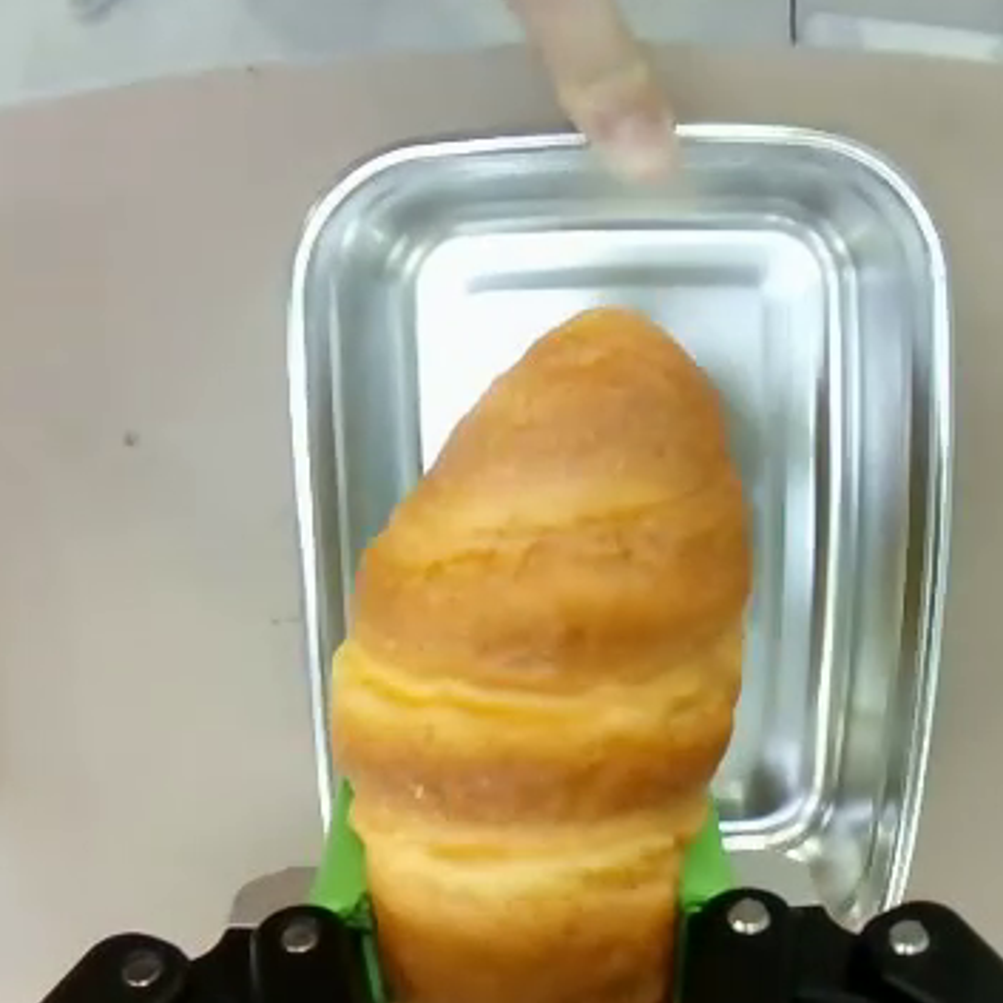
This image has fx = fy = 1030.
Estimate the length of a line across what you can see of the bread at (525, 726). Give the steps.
Real span ≈ 4.5 cm
Opposite edges: (332, 692), (718, 760)
Apparent span = √((718 - 332)² + (760 - 692)²) = 392 px
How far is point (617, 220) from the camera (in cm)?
22.7
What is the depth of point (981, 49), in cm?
93.7
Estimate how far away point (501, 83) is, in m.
0.23
